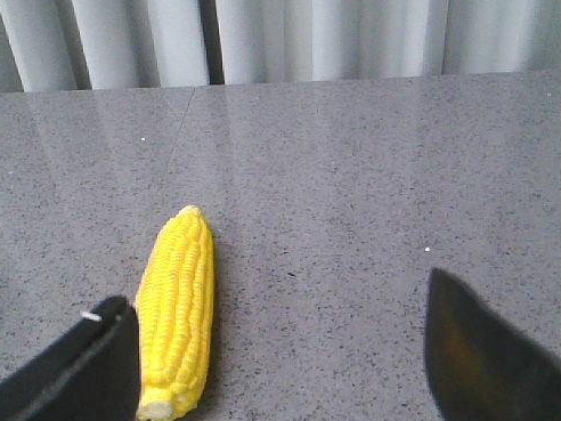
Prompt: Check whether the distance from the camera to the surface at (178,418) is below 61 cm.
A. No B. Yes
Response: B

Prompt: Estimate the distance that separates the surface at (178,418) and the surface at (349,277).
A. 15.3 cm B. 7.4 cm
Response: A

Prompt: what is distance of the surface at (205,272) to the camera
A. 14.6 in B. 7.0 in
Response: A

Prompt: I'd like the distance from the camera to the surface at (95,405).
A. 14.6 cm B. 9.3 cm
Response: B

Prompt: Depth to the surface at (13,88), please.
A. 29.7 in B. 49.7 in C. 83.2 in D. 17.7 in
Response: A

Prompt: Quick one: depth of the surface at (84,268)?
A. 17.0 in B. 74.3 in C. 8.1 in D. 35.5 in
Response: A

